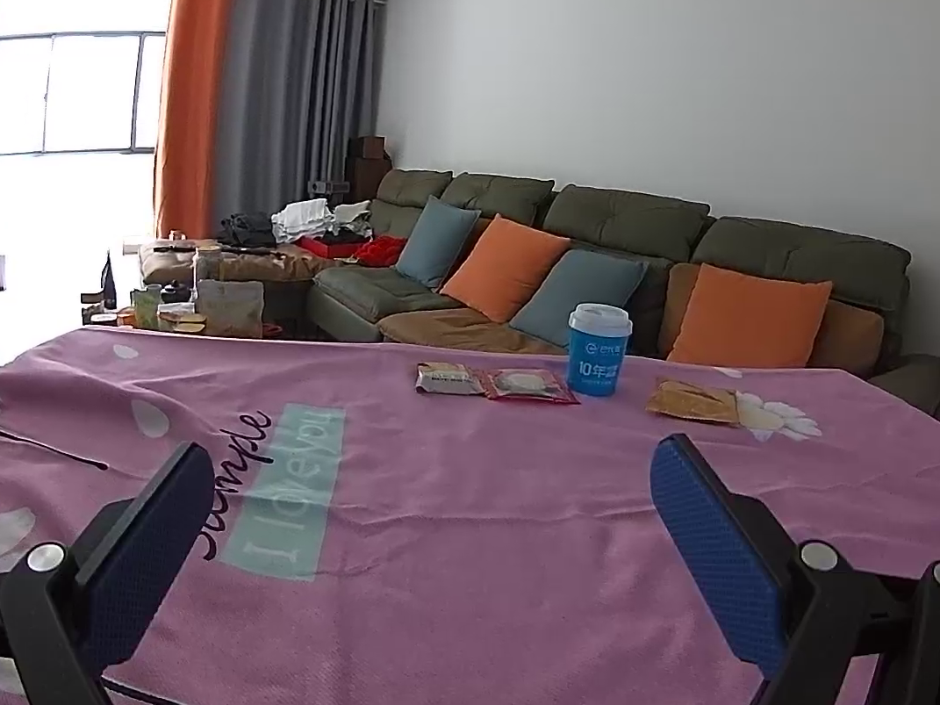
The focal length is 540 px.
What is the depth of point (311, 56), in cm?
369.8
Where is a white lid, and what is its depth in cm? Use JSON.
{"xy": [599, 320], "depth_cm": 47.7}
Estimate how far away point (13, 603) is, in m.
0.048
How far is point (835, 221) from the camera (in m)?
1.341
